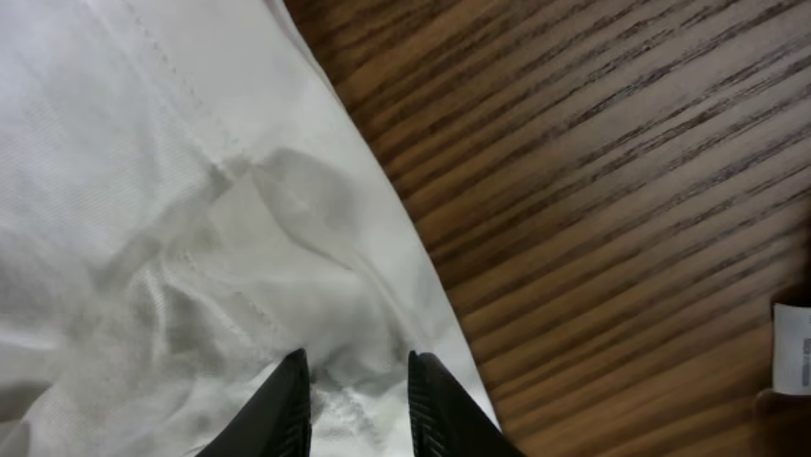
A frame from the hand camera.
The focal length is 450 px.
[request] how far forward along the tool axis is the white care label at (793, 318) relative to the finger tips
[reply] Estimated 14 millimeters.
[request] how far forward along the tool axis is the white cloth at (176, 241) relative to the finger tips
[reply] Estimated 6 millimeters.
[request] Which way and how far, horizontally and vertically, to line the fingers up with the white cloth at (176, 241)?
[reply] Correction is 38 millimeters left and 28 millimeters up.
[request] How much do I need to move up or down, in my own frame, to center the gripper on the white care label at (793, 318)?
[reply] Offset is 3 millimeters up.
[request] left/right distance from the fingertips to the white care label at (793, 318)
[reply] Around 102 millimeters right.
